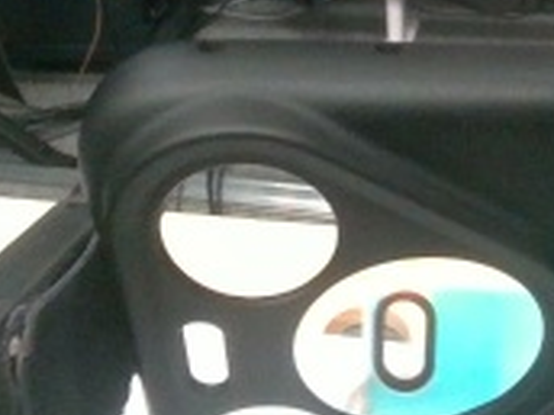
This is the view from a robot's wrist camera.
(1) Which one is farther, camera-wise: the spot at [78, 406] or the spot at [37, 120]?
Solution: the spot at [37, 120]
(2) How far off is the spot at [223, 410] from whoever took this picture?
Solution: 9.0cm
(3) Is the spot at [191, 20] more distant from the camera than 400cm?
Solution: no
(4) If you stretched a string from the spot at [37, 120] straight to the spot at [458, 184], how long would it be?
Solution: 167.0cm
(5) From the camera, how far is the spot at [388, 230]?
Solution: 7.3cm
